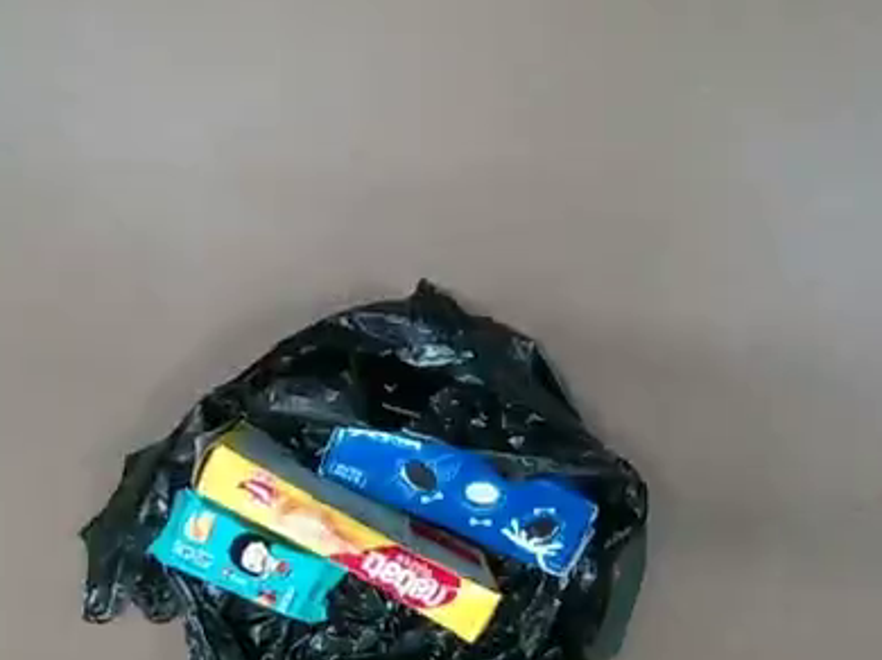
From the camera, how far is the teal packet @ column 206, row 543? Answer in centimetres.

59.4 centimetres

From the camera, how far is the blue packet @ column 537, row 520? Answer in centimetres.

56.1 centimetres

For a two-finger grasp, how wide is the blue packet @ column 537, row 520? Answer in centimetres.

5.3 centimetres

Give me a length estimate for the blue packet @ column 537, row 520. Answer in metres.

0.177 metres

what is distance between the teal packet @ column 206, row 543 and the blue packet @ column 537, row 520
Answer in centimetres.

22.1 centimetres

